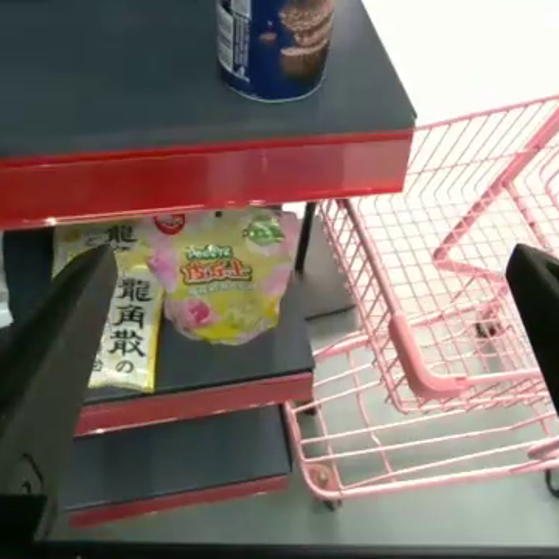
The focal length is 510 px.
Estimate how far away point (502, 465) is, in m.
1.100
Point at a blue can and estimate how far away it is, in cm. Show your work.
Position in the image: (275, 47)
Edges: (216, 51), (328, 51)
Apparent size = 328 − 216 = 112 px
Actual size ≈ 6.2 cm
Depth = focal length × actual size ÷ apparent size = 510 × 6.2 ÷ 112 = 28.2 cm
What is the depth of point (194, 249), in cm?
55.1
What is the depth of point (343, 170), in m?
0.303
